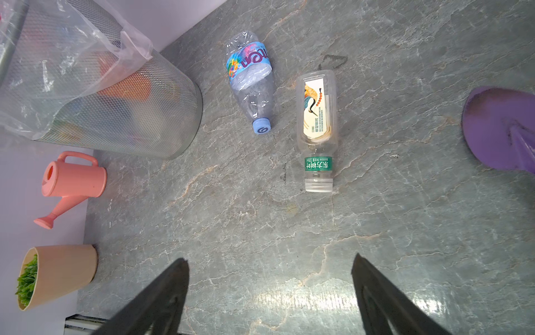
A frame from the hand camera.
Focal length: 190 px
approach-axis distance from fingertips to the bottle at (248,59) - 33.3 centimeters
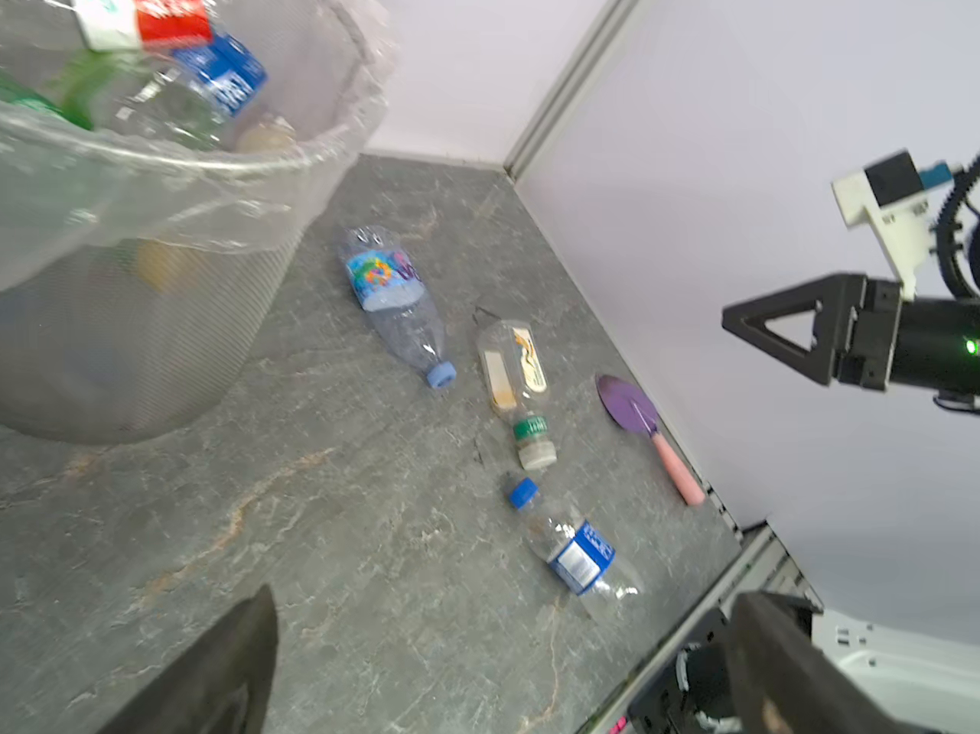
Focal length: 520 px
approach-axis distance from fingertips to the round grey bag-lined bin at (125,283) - 19.0 centimeters
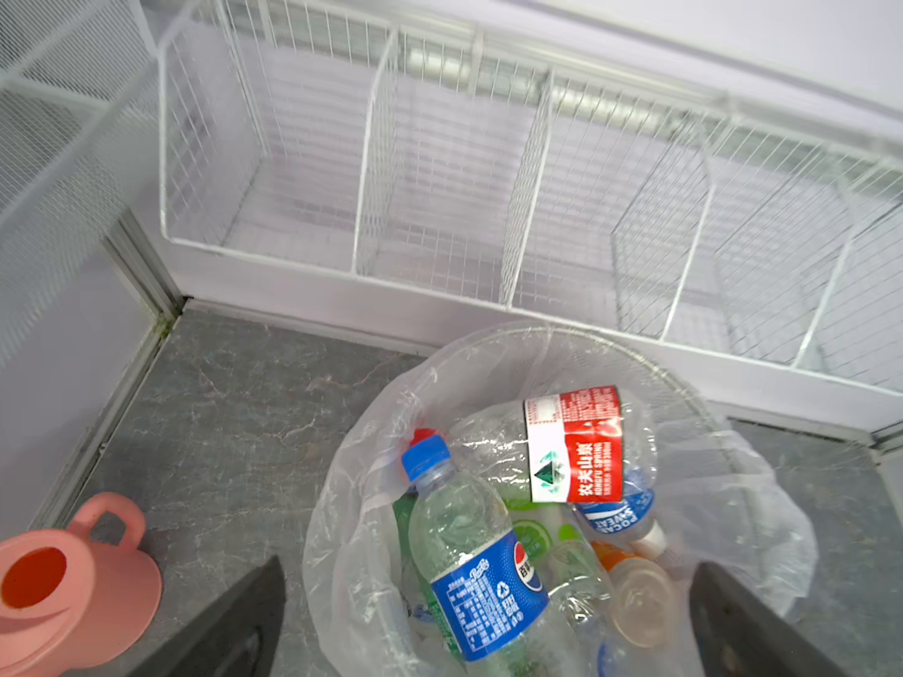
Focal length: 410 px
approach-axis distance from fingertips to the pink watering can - 13.6 centimeters
